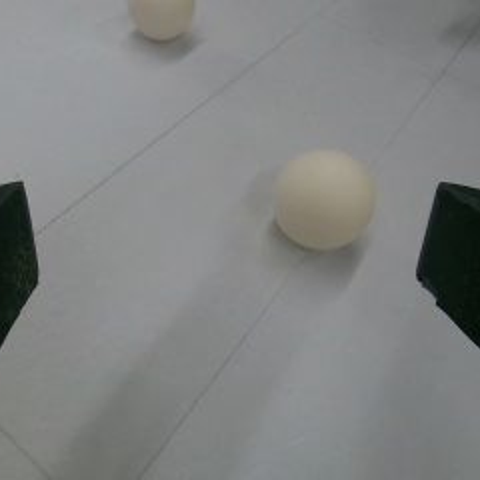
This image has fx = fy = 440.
Operator: i need the depth for the white ball at (x=325, y=185)
I need it in centimetres. Return JSON.
Robot: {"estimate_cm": 16.2}
Operator: I'm about to grab the white ball at (x=325, y=185). How wide is it (centimetres)? Return JSON.
Robot: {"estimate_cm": 3.8}
